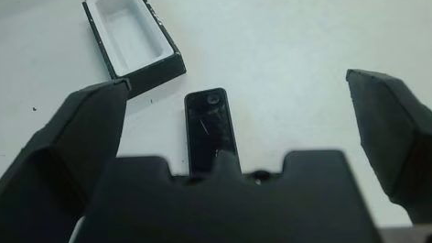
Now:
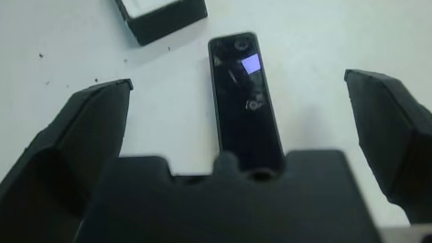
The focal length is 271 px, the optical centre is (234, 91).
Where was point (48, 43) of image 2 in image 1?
[41, 97]
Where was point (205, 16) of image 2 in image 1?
[184, 72]
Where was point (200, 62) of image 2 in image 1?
[178, 114]
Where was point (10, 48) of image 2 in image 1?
[6, 101]
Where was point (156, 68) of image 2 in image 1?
[138, 120]
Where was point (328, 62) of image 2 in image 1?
[288, 113]
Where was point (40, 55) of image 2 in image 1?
[33, 109]
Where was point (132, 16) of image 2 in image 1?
[118, 75]
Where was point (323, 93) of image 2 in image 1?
[284, 140]
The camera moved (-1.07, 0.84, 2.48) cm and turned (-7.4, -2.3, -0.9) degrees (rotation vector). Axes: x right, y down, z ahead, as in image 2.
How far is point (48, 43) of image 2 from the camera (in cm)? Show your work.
In image 1: (41, 97)
Lens distortion: small
Without the rotation = (41, 97) rotated by (7.4, 2.3, 0.9) degrees = (56, 59)
Parallax in y = 59 - 43 = 16 px
Pixels from centre = 59 - 91 = -32 px
Depth = (focal length × move down - pixels from centre × move ahead) / parallax = (271 × 0.84 - (-32) × 2.48) / 16 = (227.64 - (-79.36)) / 16 = 307 / 16 = 19.2 cm
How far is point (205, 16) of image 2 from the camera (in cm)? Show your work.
In image 1: (184, 72)
Lens distortion: small
Without the rotation = (184, 72) rotated by (7.4, 2.3, 0.9) degrees = (195, 36)
Parallax in y = 36 - 16 = 20 px
Pixels from centre = 36 - 91 = -55 px
Depth = (focal length × move down - pixels from centre × move ahead) / parallax = (271 × 0.84 - (-55) × 2.48) / 20 = (227.64 - (-136.4)) / 20 = 364.04 / 20 = 18.2 cm
